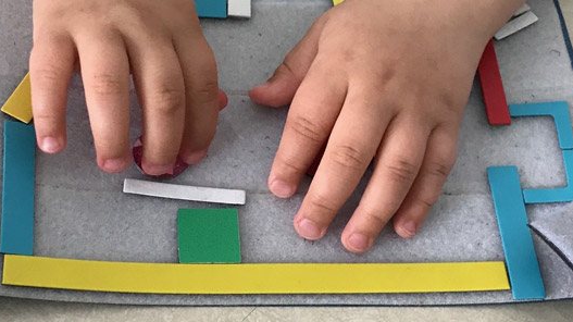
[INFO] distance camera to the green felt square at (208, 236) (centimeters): 49
